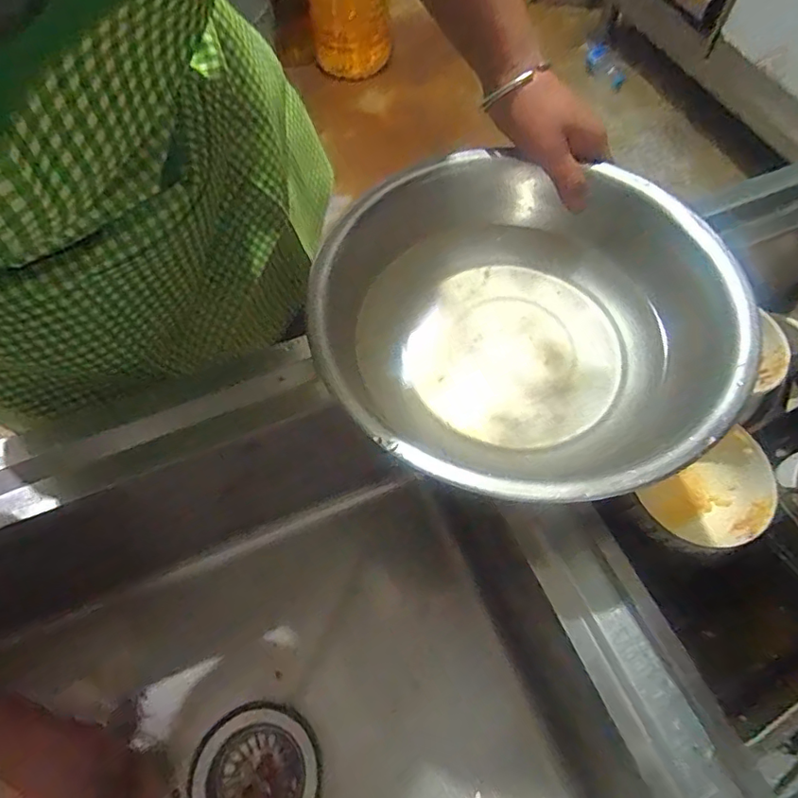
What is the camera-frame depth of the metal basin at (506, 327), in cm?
38.0
